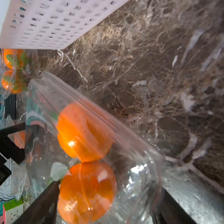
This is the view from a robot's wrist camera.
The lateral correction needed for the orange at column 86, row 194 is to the left.
